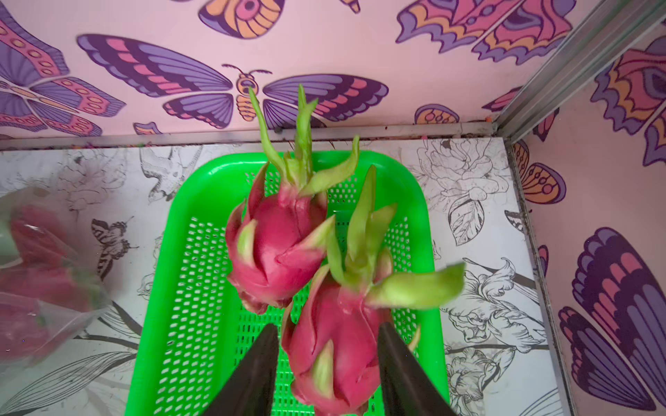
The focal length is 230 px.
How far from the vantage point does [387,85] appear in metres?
0.324

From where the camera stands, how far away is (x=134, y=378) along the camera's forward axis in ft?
0.668

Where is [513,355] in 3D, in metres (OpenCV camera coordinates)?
(0.215, 0.162, 0.268)

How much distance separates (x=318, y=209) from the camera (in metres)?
0.256

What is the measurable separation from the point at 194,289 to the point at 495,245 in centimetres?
37.0

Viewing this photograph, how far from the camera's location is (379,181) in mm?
262

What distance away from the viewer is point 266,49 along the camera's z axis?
0.923 feet

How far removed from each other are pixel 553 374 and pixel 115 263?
57.6 centimetres

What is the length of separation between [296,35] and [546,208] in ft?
1.255

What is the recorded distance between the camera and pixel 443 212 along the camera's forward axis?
12.68 inches

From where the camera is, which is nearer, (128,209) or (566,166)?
(566,166)

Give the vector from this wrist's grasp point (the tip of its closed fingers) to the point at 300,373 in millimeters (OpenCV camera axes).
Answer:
(-20, 64, 75)

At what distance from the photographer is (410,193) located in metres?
0.237

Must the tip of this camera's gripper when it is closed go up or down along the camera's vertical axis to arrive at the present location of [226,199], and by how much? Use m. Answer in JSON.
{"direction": "up", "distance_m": 0.057}

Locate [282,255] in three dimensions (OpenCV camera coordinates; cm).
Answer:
(-4.3, 4.6, 22.5)

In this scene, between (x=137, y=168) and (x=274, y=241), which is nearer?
(x=274, y=241)

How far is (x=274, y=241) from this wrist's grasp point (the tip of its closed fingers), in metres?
0.140

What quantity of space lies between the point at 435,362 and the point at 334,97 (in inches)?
12.54

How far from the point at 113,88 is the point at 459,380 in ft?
1.894

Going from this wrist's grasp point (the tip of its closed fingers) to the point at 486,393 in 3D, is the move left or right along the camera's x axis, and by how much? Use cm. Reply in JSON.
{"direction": "right", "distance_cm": 17.7}

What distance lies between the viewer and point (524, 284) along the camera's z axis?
0.288 metres

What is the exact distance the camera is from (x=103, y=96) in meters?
0.351

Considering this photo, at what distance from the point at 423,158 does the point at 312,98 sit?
185 mm

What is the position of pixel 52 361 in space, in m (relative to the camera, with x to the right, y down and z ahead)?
(-0.364, 0.195, 0.310)

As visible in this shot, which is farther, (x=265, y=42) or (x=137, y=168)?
(x=137, y=168)

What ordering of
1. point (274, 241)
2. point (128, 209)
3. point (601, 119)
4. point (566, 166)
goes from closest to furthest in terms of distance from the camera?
point (274, 241)
point (601, 119)
point (566, 166)
point (128, 209)

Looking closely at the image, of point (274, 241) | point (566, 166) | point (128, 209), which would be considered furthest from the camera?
point (128, 209)
